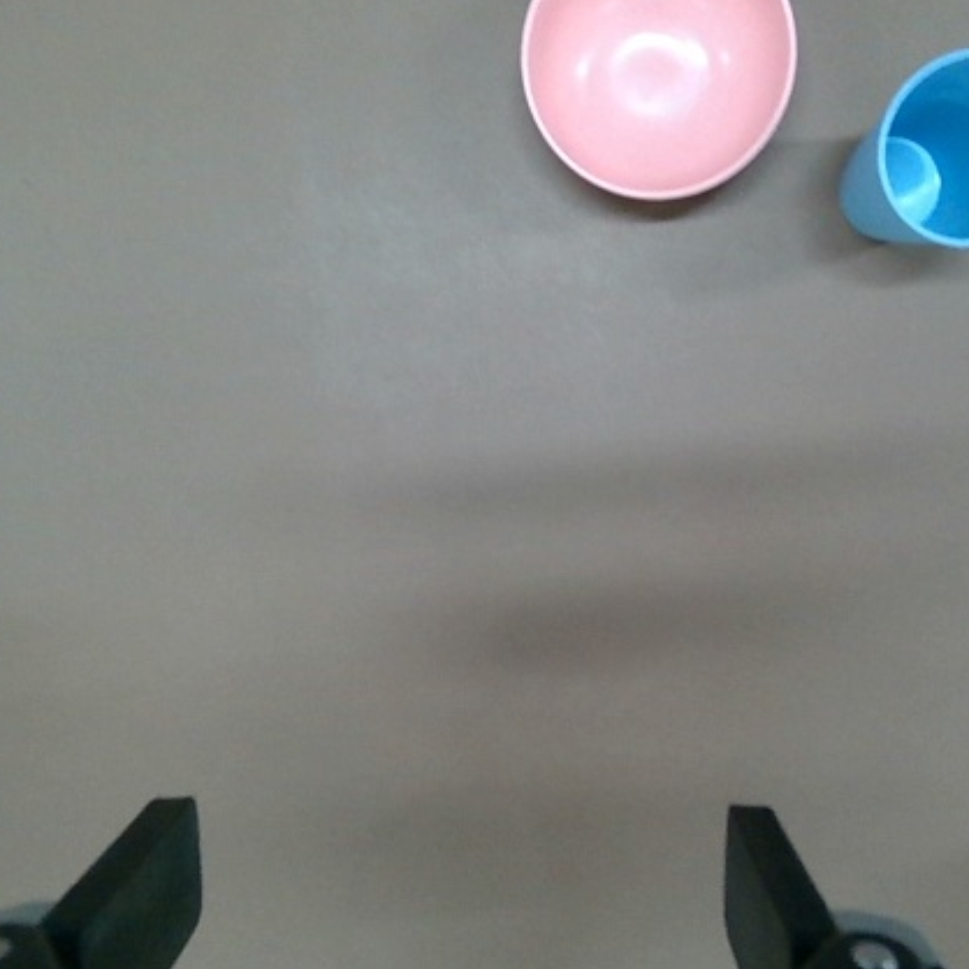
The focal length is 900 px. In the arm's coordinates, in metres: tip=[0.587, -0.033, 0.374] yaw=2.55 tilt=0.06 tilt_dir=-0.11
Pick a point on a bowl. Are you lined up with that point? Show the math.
Bowl: pixel (659, 40)
Spot straight below the gripper: (538, 507)
Gap right in the picture ≈ 0.069 m
Gap up in the picture ≈ 0.255 m
Picture right, in the arm's axes = (cos(yaw), sin(yaw)) = (cos(2.55), sin(2.55)) = (-0.830, 0.558)
Picture up, in the arm's axes = (-sin(yaw), cos(yaw)) = (-0.558, -0.830)
Move = gap right × picture right + gap up × picture up = 0.069 × (-0.830, 0.558) + 0.255 × (-0.558, -0.830) = (-0.200, -0.173) m
Goal = tip + move = (0.587, -0.033) + (-0.200, -0.173) = (0.387, -0.206) m
Distance to move = √((-0.200)² + (-0.173)²) = 0.264 m
Lined up (within 0.02 m)? 0.264 ≥ 0.02, so no
